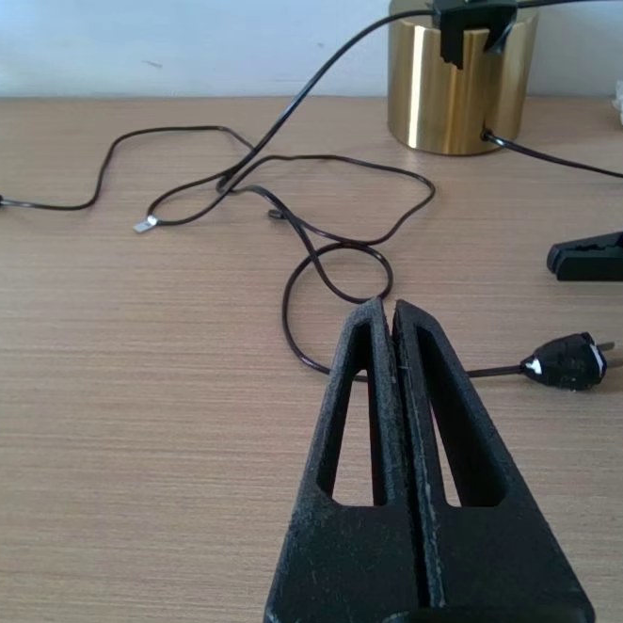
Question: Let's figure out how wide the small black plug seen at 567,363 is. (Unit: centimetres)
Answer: Approximately 4.1 centimetres.

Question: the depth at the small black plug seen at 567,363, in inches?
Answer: Somewhere near 13.2 inches.

